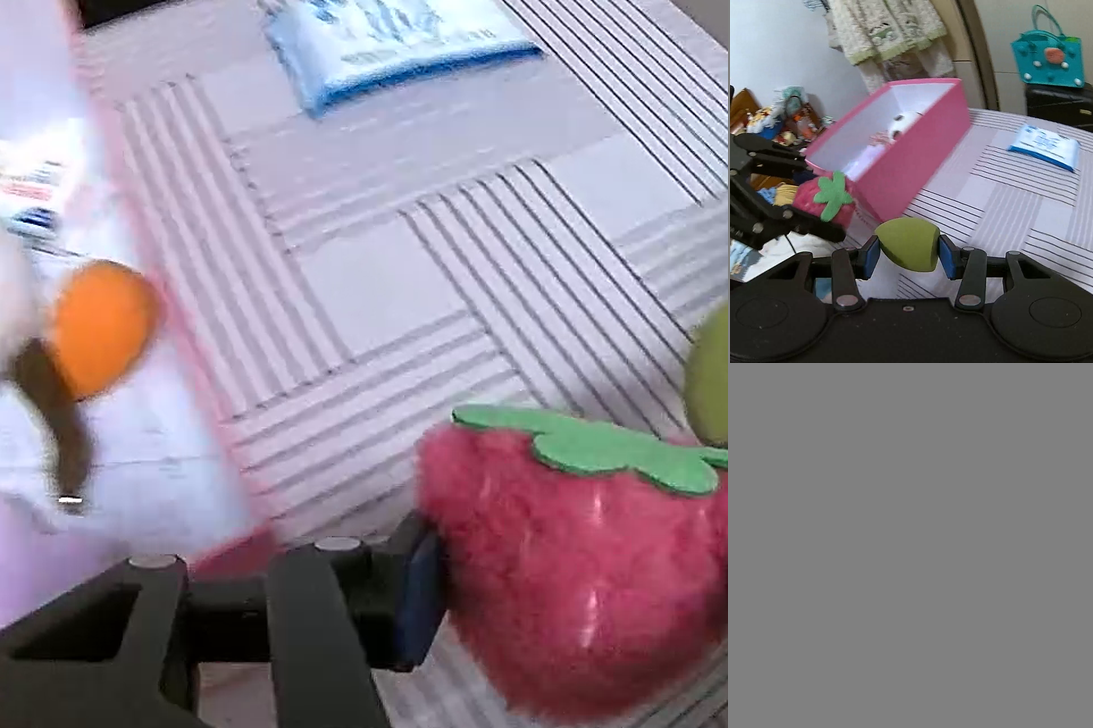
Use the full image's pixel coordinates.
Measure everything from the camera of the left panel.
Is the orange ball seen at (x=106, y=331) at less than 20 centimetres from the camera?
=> nope
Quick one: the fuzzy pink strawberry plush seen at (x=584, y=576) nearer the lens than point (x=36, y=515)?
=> yep
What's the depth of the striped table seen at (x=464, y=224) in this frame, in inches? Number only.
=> 14.5
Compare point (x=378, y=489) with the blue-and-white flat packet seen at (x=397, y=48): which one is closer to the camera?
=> point (x=378, y=489)
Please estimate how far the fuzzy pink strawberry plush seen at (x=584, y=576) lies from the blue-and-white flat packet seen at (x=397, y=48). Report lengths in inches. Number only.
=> 13.7
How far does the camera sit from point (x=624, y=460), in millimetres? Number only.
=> 130
